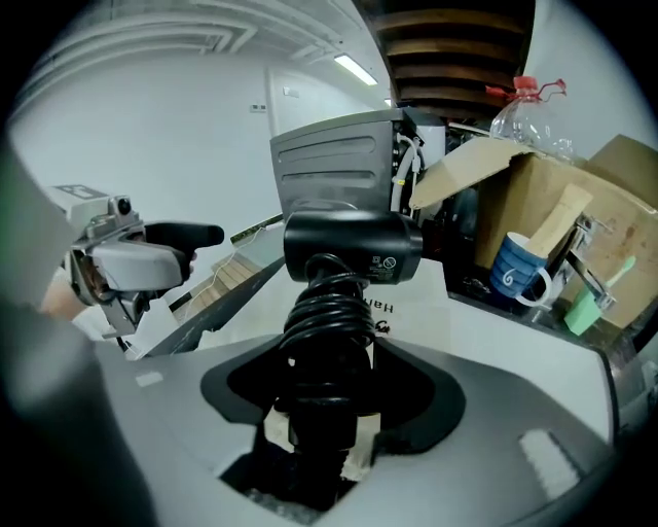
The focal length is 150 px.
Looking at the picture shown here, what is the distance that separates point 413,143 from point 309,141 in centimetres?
31.9

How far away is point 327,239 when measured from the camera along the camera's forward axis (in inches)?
4.67

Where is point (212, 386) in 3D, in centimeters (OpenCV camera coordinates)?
(-4.7, 4.9, 4.1)

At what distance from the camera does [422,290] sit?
19.5 cm

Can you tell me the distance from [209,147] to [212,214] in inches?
27.28

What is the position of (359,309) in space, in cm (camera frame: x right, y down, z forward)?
(1.8, 3.1, 9.7)

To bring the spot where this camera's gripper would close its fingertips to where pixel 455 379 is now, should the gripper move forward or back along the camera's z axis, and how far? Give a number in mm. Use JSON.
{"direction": "back", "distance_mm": 61}

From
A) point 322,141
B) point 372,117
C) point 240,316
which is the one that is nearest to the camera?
point 240,316

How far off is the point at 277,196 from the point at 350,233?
2184 millimetres

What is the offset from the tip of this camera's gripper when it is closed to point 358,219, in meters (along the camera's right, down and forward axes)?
(0.028, -0.085, 0.014)

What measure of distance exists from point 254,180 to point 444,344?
83.46 inches

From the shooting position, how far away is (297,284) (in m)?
0.225

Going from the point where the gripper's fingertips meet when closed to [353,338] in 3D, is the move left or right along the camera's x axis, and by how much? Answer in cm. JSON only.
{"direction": "right", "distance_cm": 2.0}

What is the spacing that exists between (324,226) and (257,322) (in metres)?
0.140

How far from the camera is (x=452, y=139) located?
1132 mm

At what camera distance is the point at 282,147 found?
1.664 ft

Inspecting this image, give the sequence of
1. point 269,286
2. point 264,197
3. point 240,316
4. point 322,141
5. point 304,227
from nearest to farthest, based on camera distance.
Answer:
point 304,227 → point 240,316 → point 269,286 → point 322,141 → point 264,197

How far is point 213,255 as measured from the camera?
1.498m

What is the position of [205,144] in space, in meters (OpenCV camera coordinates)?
(-1.242, -1.135, 1.047)

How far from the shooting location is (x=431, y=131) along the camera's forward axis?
68.7 centimetres

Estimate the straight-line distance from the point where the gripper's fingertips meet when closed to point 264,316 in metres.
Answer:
0.105

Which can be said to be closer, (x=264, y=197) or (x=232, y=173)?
(x=232, y=173)

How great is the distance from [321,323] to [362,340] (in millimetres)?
29

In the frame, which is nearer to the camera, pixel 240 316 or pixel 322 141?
pixel 240 316

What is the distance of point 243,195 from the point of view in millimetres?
1589

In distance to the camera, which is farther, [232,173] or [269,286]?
[232,173]

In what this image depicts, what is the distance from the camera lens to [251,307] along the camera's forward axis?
189 mm
